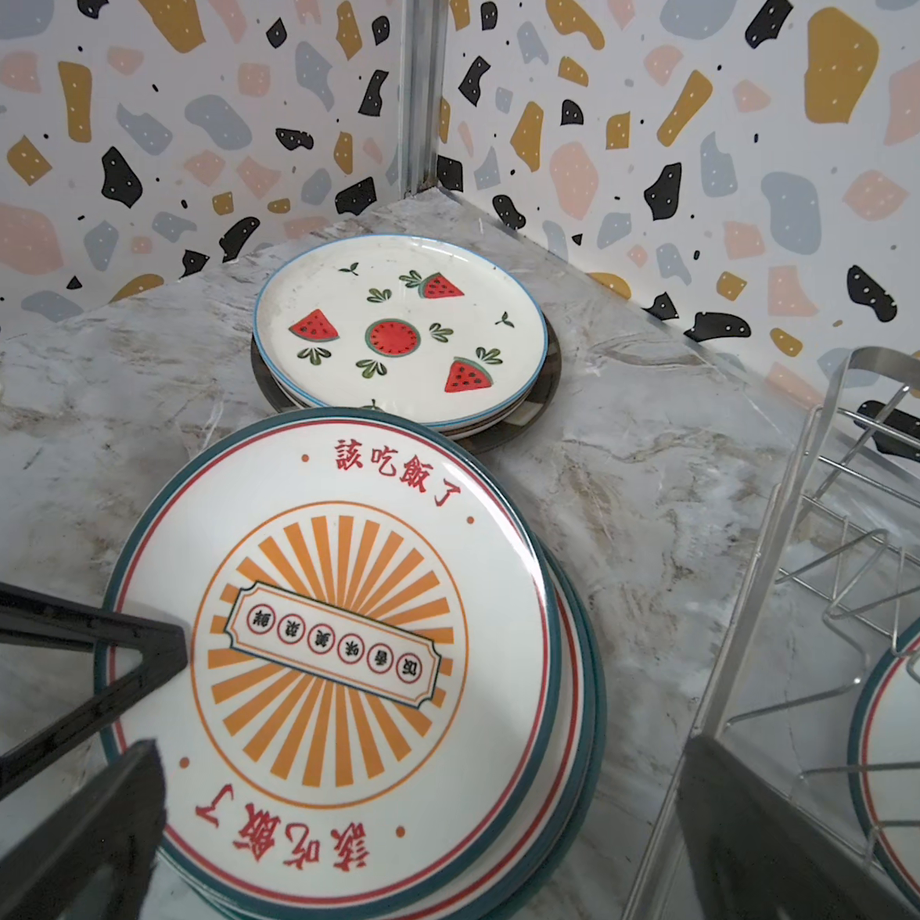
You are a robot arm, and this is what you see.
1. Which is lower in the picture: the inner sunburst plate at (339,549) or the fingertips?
The fingertips are lower in the picture.
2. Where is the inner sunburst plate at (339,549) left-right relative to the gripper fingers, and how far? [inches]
Something like 1.5 in to the left.
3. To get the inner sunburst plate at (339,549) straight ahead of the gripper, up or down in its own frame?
Move the gripper down.
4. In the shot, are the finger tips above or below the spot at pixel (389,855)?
The finger tips appear above the spot at pixel (389,855) in the shot.
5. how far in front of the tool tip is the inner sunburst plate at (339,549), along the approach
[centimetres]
It's 14.2 cm.
